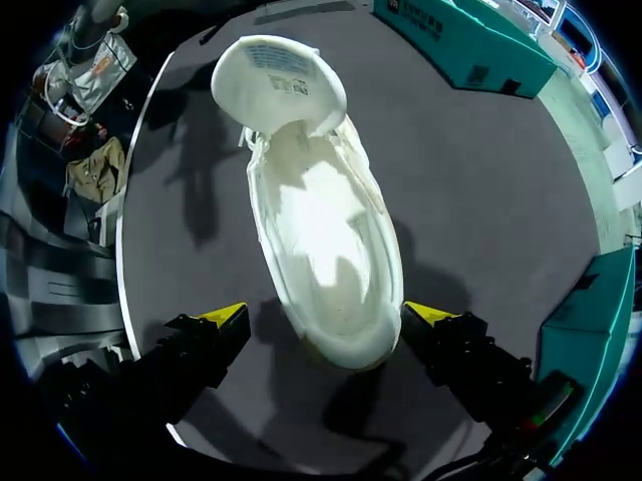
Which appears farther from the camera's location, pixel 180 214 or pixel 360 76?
pixel 360 76

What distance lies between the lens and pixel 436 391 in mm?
166

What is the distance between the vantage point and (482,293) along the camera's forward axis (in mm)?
185

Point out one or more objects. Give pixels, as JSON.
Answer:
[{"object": "shoe", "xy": [326, 242]}]

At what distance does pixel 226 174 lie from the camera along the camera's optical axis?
0.790 ft

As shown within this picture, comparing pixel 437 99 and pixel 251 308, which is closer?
pixel 251 308

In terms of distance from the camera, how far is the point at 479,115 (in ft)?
0.766

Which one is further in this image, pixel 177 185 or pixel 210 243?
pixel 177 185

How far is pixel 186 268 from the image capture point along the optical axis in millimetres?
220

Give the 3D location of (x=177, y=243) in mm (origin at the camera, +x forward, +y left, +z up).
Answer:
(228, 193, -16)

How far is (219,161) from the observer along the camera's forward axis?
0.809 ft

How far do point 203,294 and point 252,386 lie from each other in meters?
0.123

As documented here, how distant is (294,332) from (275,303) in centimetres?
3.6

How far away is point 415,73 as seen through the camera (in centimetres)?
25.9

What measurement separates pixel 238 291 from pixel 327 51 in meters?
0.409

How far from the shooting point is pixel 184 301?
0.212 meters

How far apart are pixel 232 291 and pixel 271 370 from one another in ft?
0.321

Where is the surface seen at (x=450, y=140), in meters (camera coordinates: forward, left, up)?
(0.227, -0.165, 0.119)
